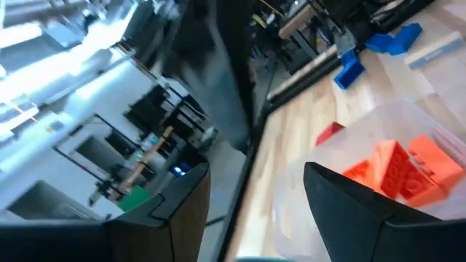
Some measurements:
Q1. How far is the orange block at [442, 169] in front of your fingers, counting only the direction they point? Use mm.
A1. 101

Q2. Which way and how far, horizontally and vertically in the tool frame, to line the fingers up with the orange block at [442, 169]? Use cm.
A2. 18.7 right, 5.3 down

